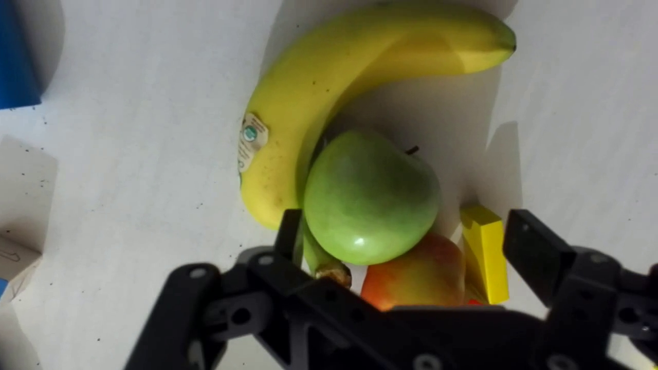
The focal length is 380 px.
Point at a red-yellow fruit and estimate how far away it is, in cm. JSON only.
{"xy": [418, 274], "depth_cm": 20.0}
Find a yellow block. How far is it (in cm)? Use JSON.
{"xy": [490, 252], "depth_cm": 23.9}
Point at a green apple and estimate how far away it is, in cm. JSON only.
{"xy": [372, 198], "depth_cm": 18.2}
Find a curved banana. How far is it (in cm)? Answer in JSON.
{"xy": [318, 87], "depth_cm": 18.6}
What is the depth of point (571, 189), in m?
0.265
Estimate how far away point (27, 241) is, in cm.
22.2
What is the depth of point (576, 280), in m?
0.099
